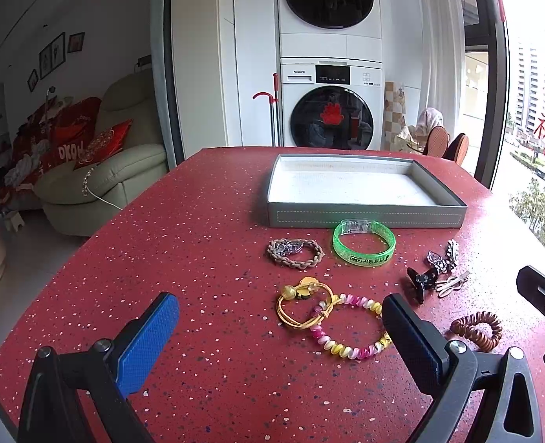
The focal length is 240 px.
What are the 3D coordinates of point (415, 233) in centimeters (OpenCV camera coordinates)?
(18.9, 1.5, 28.2)

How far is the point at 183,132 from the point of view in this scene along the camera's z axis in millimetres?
1173

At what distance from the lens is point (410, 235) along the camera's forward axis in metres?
0.278

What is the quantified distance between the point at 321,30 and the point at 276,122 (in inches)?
24.53

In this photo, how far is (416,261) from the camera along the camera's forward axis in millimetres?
237

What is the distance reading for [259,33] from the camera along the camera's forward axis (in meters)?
1.086

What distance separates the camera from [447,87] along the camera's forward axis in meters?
0.883

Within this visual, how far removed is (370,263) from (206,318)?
0.559 ft

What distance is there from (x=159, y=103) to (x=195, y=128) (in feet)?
0.869

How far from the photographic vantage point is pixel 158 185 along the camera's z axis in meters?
0.480

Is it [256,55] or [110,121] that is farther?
[110,121]

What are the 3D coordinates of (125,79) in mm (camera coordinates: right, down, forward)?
(-1113, -1067, 1344)

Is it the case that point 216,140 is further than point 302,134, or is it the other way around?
point 302,134

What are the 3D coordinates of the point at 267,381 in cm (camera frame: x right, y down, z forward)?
(-0.4, 11.3, 14.5)

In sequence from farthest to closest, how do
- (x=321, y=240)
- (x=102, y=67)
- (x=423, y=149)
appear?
(x=102, y=67), (x=423, y=149), (x=321, y=240)

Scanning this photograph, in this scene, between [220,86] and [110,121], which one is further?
[110,121]

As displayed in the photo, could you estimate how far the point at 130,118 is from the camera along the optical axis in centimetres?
134.6

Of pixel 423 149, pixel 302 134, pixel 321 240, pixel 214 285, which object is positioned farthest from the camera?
pixel 302 134

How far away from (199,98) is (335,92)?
74.5cm

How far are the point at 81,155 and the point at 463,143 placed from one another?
2221 mm

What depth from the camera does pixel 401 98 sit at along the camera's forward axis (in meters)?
1.206

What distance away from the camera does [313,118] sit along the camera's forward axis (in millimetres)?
1303

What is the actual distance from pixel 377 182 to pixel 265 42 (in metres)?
1.214
